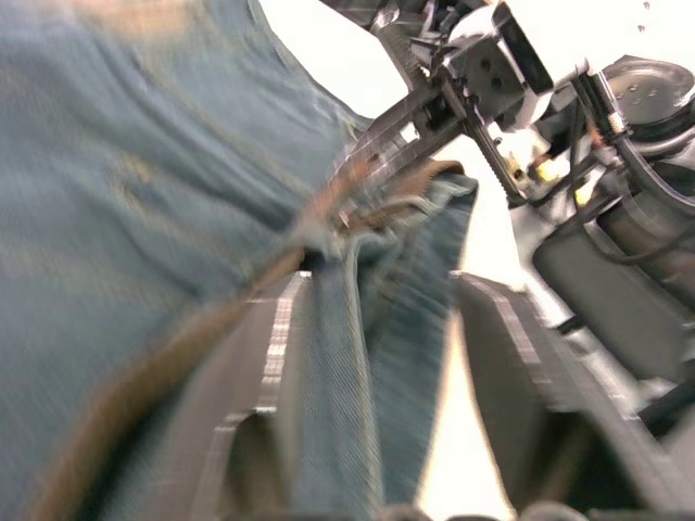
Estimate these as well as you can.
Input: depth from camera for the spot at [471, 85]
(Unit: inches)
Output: It's roughly 8.1 in from the lens.
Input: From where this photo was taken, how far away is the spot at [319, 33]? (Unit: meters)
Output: The spot at [319, 33] sits about 0.531 m away.
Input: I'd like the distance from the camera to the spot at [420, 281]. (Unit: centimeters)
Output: Around 26.8 cm.
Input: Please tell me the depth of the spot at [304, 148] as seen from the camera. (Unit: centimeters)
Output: 34.4 cm.
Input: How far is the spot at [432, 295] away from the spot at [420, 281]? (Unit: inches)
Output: ~0.5 in
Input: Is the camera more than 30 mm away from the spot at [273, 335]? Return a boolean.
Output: True
